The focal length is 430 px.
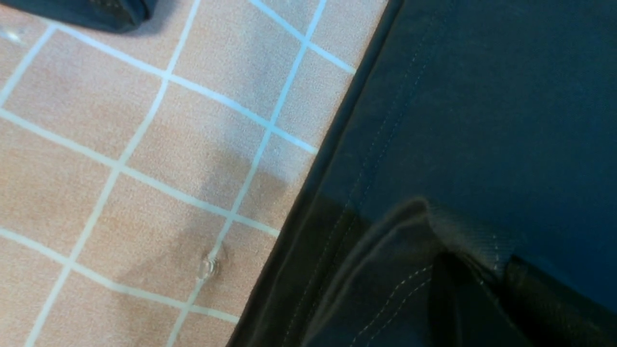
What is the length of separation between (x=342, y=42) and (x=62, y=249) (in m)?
0.14

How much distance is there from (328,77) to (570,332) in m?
0.14

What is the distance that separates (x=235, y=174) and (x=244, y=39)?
2.24 inches

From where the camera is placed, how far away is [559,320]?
88mm

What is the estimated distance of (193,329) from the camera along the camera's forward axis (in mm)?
182

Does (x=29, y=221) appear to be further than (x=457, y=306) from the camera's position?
Yes

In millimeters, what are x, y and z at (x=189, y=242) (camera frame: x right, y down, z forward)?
(-50, 26, 181)

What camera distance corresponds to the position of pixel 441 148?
206 mm

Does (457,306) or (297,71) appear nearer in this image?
(457,306)

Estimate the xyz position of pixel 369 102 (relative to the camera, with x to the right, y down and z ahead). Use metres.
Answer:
(0.028, -0.036, 0.203)

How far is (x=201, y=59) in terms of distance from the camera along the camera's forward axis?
0.18 meters

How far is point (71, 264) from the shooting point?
0.562 ft

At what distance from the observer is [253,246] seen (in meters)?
0.19

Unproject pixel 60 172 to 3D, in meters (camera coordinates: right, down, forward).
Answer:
(-0.097, -0.003, 0.170)

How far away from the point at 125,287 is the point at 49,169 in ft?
0.18

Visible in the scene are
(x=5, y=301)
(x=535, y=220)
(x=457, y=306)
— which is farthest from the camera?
(x=535, y=220)

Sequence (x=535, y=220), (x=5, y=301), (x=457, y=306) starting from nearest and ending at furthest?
(x=457, y=306), (x=5, y=301), (x=535, y=220)

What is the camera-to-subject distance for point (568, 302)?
0.289 ft

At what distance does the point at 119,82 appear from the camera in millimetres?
175

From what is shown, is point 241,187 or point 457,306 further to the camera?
point 241,187

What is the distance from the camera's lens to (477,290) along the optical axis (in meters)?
0.10

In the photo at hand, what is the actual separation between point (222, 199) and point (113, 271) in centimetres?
5.1

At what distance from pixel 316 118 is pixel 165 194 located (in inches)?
2.85
